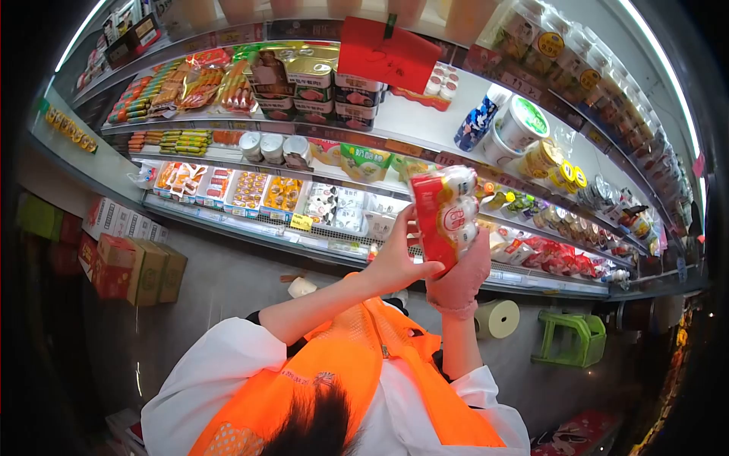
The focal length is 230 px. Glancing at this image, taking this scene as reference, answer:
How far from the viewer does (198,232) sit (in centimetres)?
105.1

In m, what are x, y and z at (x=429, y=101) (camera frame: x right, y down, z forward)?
(0.167, -0.339, 0.550)

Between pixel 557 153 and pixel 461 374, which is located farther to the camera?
pixel 557 153

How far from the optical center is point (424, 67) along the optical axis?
285mm

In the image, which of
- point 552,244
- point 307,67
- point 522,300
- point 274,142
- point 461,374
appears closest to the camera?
point 461,374

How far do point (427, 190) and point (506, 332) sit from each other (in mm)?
1288

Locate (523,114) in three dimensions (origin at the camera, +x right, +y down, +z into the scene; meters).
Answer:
(0.338, -0.245, 0.380)

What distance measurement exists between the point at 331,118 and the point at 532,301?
1.775 meters

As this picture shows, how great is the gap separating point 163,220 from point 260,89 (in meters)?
1.189

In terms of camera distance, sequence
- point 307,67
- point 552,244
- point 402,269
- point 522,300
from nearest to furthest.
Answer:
point 402,269 → point 307,67 → point 552,244 → point 522,300

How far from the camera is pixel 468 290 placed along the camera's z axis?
0.319 metres

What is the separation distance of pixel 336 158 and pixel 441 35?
54.0cm

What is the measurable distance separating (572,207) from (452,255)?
1.995ft

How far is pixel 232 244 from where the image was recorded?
1.151 meters

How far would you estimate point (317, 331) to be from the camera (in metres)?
0.323

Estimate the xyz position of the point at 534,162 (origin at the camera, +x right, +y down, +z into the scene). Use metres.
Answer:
(0.437, -0.170, 0.481)

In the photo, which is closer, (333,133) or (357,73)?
(357,73)

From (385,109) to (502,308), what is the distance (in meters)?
1.216

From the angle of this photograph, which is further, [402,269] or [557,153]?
[557,153]

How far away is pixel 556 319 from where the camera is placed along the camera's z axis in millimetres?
1169

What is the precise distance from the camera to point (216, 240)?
43.65 inches

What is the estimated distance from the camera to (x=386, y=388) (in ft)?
0.706

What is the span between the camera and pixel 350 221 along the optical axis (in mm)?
1019
